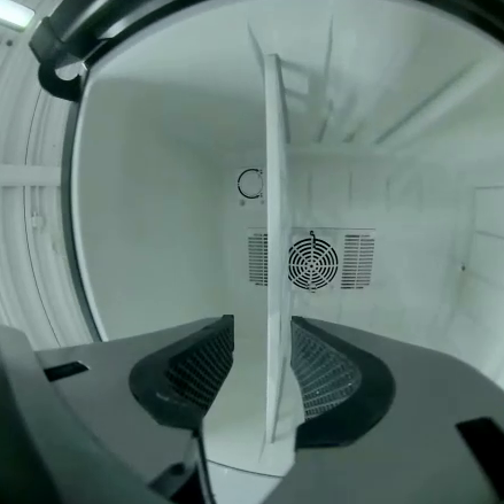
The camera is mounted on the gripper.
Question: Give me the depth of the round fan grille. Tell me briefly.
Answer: I'd estimate 24.9cm.

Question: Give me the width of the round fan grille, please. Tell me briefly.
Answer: It's about 8.0cm across.

